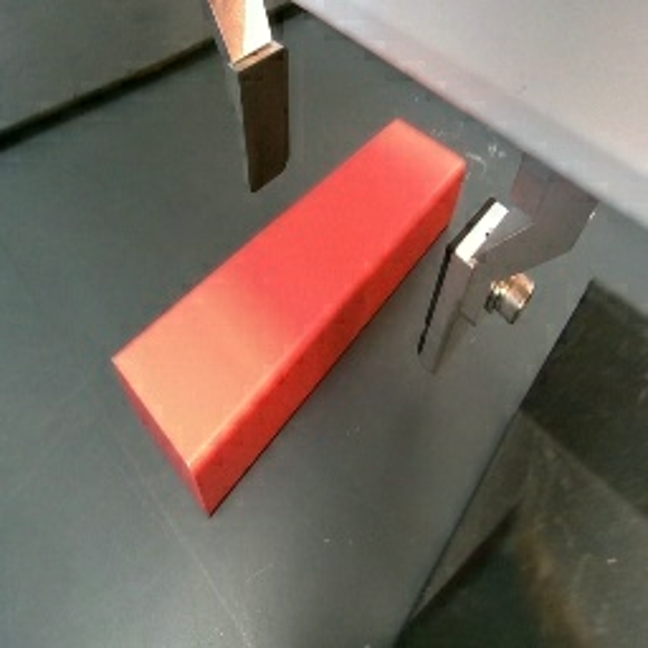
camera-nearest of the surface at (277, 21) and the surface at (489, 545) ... surface at (489, 545)
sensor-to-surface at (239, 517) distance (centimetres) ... 12.2
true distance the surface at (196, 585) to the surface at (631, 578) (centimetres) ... 12.5
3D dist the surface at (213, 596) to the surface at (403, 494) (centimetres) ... 6.2
